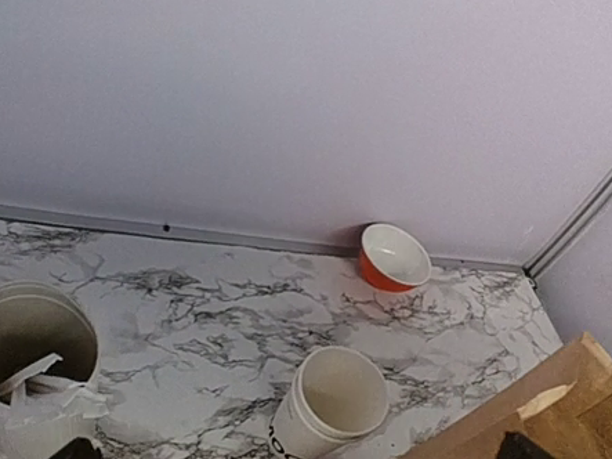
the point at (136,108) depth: 48.9 centimetres
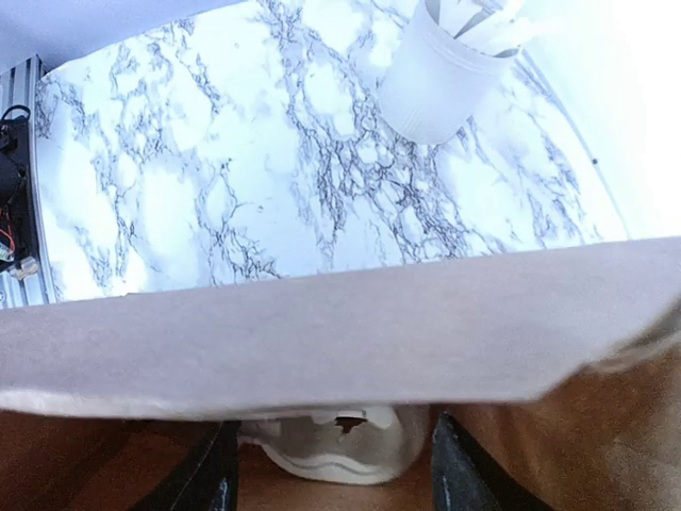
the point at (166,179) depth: 34.8 centimetres
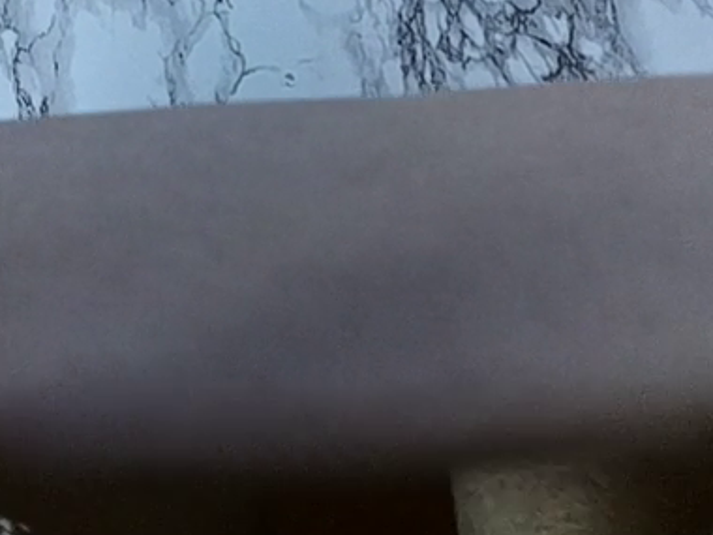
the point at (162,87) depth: 31.7 centimetres
